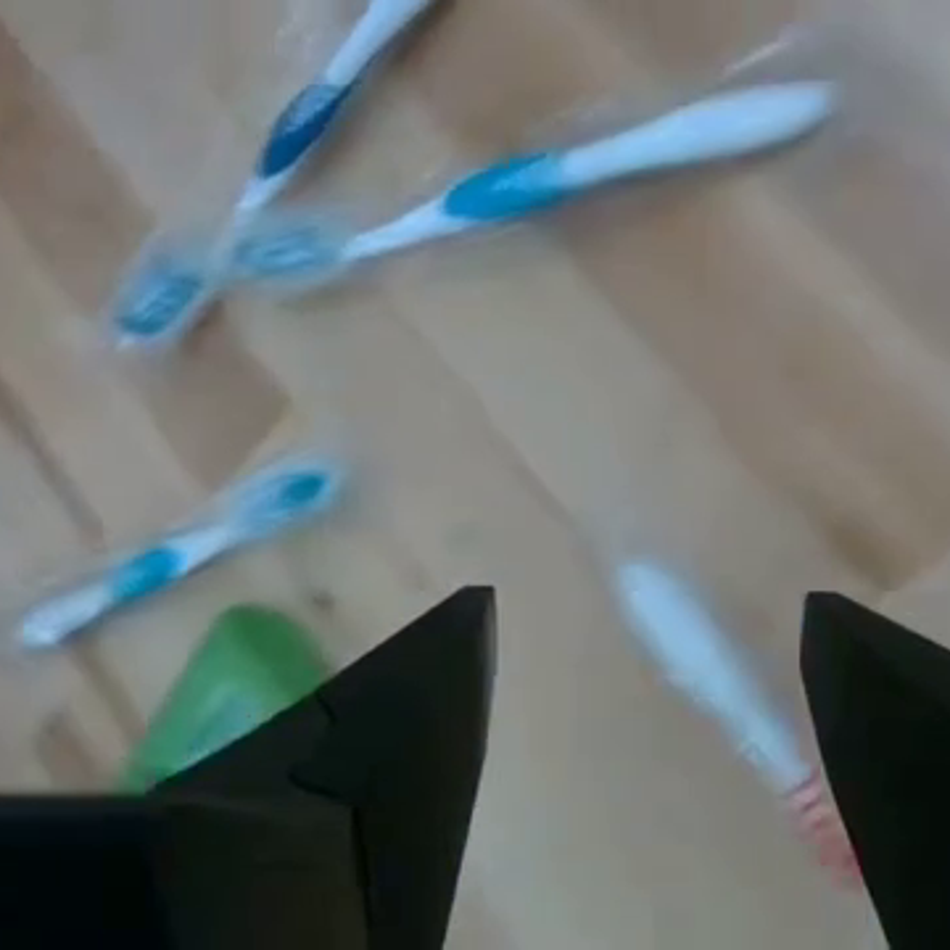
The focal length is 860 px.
How far must I translate sideways so my jaws align with the white-blue toothbrush seen at (178, 275)? Report lengths in inches.

left 5.0 inches

Estimate the vertical offset, in the gripper frame, from the end-effector axis to the white-blue toothbrush seen at (178, 275). Report lengths in inches.

up 1.0 inches

By how much should the gripper move forward to bring its tips level with the white-blue toothbrush seen at (178, 275)? Report lengths in inches.

6.3 inches

